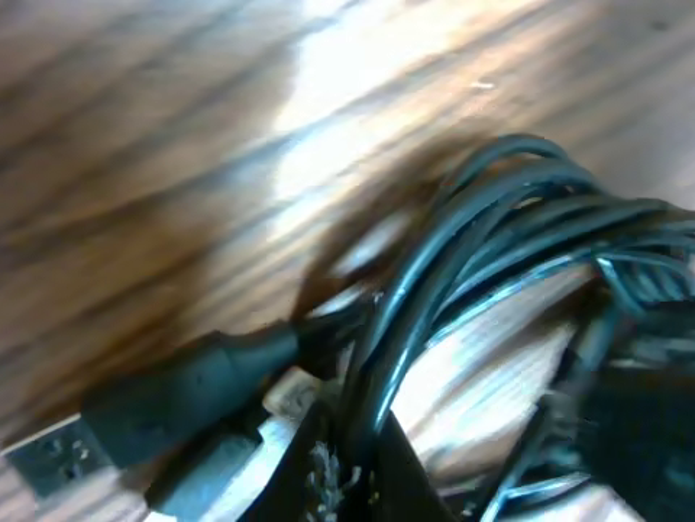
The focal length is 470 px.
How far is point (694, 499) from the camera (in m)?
0.06
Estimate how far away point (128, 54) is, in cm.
6.6
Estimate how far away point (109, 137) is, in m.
0.07
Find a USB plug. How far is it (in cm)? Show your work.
Location: (57, 457)
Edge pixels: (20, 476), (90, 437)
Size in the image = √((90 - 20)² + (476 - 437)²) = 80 px
Physical size ≈ 1.3 cm
Distance from the camera = focal length × physical size / size in the image = 470 × 1.3 / 80 = 7.6 cm
